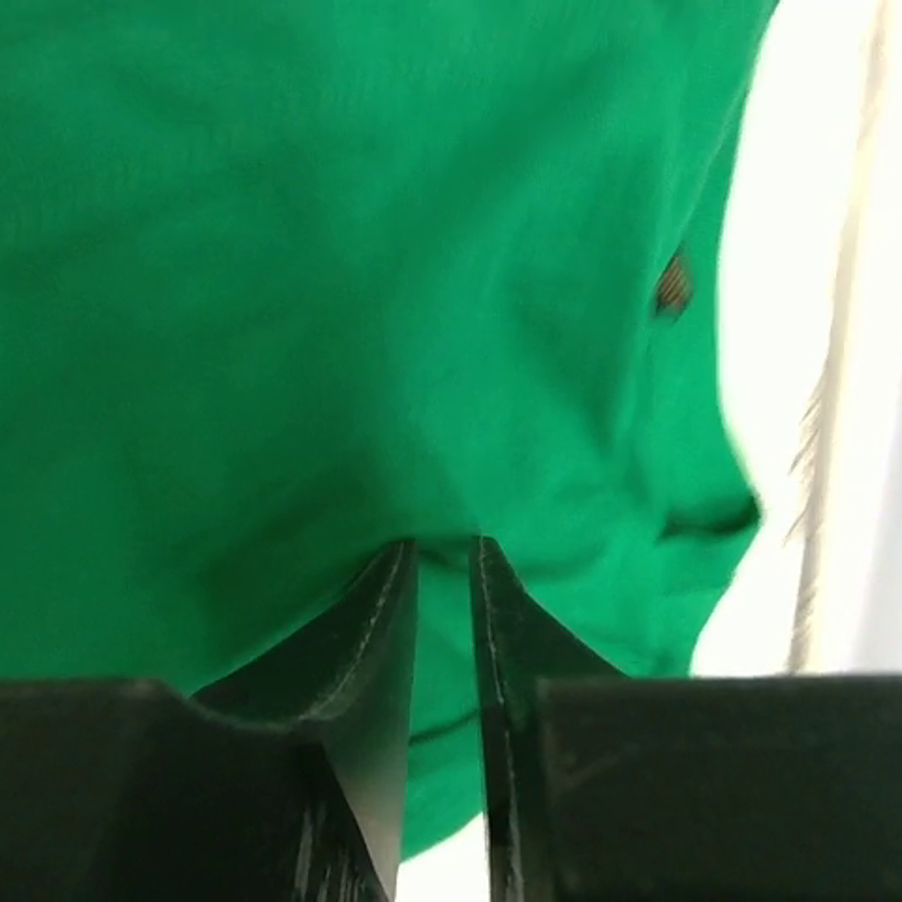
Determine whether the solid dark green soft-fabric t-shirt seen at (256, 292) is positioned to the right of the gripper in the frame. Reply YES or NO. NO
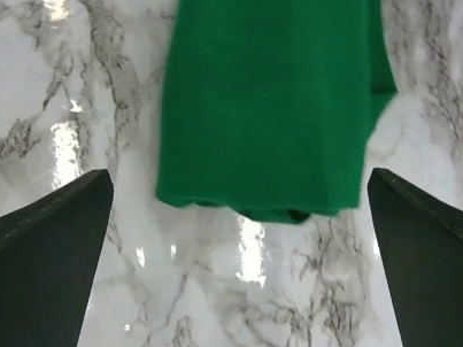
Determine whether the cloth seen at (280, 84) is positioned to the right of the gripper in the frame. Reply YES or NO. YES
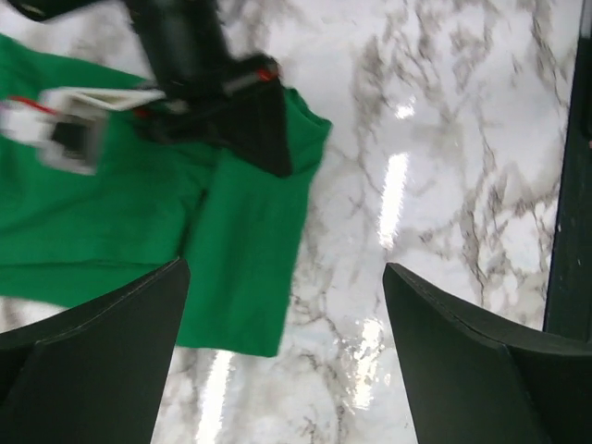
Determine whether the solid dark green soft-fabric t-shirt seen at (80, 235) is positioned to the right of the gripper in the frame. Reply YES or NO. NO
